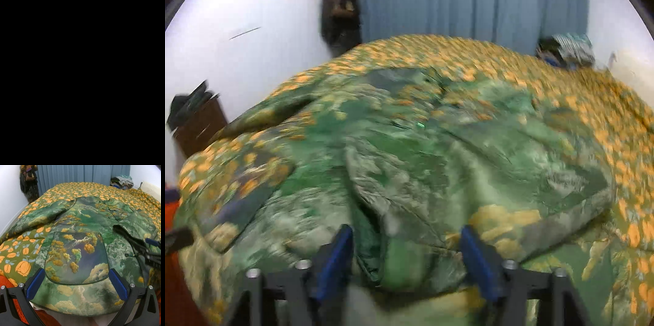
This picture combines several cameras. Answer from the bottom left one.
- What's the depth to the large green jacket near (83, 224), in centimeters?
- About 25.2 cm from the camera.
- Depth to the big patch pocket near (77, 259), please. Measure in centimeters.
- Maybe 16.2 cm.
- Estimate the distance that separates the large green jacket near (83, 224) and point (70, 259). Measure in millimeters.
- They're about 138 mm apart.
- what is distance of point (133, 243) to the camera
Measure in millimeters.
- About 198 mm from the camera.
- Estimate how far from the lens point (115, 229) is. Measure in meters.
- Close to 0.236 m.
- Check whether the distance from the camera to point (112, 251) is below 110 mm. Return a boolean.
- False
